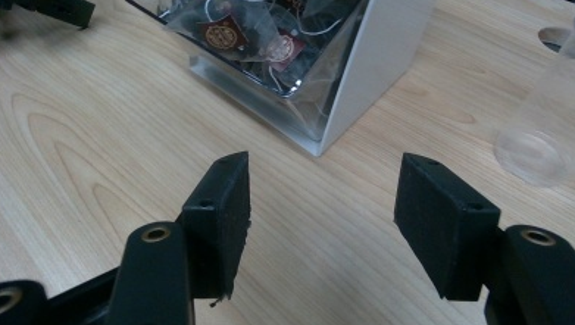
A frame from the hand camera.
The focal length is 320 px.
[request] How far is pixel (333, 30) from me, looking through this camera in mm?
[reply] 153
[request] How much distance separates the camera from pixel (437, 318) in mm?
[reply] 163
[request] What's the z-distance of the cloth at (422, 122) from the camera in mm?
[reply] not in view
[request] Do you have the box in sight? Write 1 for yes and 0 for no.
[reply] 1
